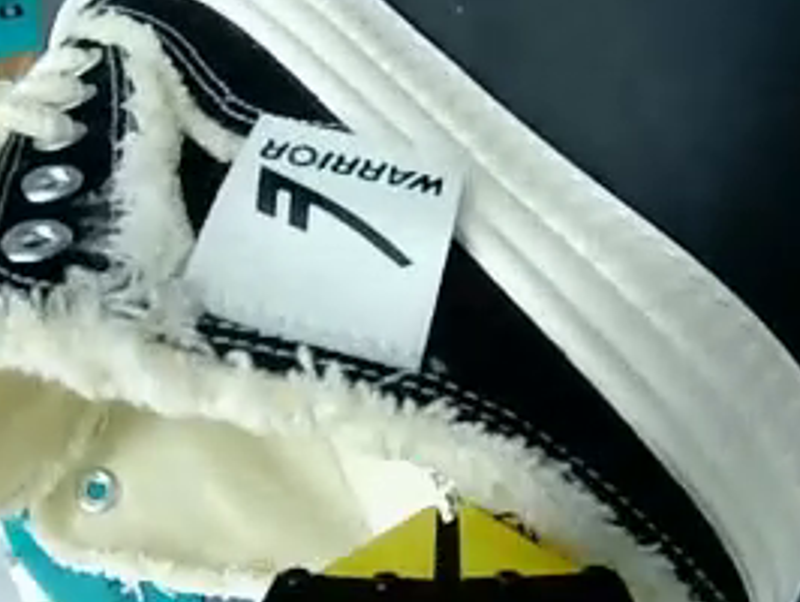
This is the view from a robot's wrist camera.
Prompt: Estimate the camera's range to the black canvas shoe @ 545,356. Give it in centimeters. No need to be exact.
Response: 8 cm

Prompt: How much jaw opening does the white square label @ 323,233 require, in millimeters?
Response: 34 mm

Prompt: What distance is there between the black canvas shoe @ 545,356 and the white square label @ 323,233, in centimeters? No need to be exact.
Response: 4 cm

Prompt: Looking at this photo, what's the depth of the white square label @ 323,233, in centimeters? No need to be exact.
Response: 9 cm

